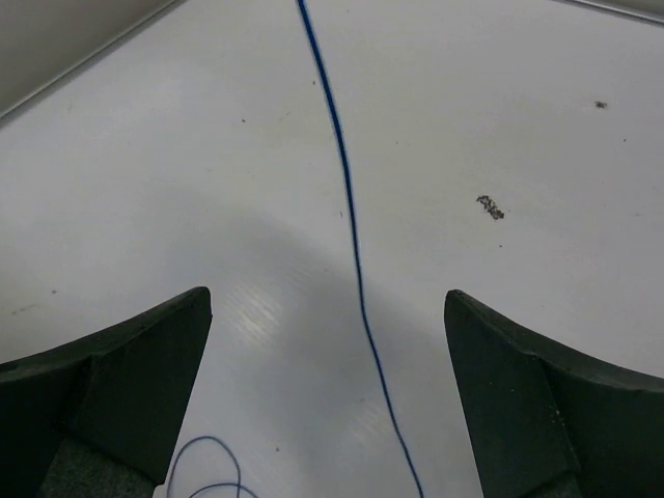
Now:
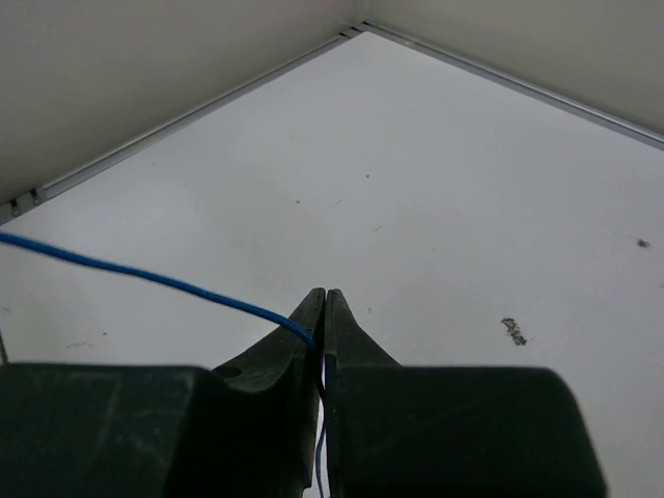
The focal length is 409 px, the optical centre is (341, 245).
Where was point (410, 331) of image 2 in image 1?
[386, 225]
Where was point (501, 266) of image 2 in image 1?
[467, 147]
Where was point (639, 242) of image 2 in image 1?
[597, 103]
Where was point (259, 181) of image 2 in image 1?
[196, 106]
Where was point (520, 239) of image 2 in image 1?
[481, 119]
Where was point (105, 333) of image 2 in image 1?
[54, 291]
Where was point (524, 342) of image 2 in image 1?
[502, 216]
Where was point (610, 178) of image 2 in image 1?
[560, 48]
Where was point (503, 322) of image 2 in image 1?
[479, 200]
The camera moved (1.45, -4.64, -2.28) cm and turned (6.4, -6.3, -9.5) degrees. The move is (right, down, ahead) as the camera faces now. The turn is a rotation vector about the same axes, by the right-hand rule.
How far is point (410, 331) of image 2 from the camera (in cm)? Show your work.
Same point in image 1: (386, 225)
Lens distortion: small
With the camera's turn undone = (386, 225) rotated by (-6.4, 6.3, 9.5) degrees = (431, 282)
Parallax in y = 282 - 331 = -49 px
Pixels from centre = 282 - 245 = 37 px
Depth = (focal length * move down - pixels from centre * move ahead) / parallax = (409 * (-4.64) - 37 * (-2.28)) / (-49) = (-1897.76 - (-84.36)) / (-49) = -1813.4 / (-49) = 37.0 cm
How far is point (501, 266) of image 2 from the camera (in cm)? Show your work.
Same point in image 1: (467, 147)
Lens distortion: small
With the camera's turn undone = (467, 147) rotated by (-6.4, 6.3, 9.5) degrees = (527, 217)
Parallax in y = 217 - 266 = -49 px
Pixels from centre = 217 - 245 = -28 px
Depth = (focal length * move down - pixels from centre * move ahead) / parallax = (409 * (-4.64) - (-28) * (-2.28)) / (-49) = (-1897.76 - 63.84) / (-49) = -1961.6 / (-49) = 40.0 cm
